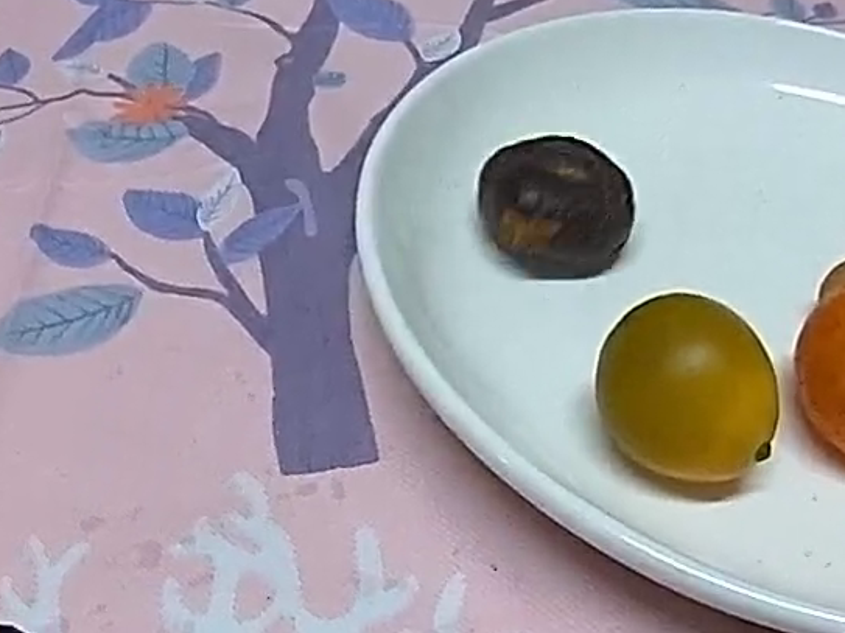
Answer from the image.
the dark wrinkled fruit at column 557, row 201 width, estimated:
41 millimeters
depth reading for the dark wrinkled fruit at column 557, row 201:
240 millimeters
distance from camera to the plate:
298 millimeters
